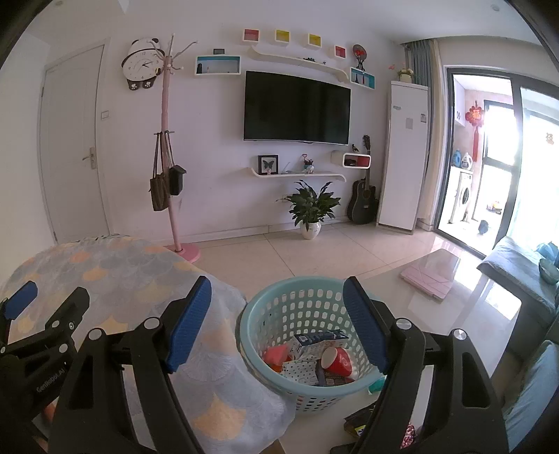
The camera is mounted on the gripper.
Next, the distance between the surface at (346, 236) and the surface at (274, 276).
That's roughly 95.1 cm.

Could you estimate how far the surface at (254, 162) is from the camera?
Looks like 181.8 cm.

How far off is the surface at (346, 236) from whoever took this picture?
The camera is 207.5 cm from the surface at (346, 236).

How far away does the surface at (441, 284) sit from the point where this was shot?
About 72.2 cm.

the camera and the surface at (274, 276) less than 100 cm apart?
No

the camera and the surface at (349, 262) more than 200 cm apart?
No

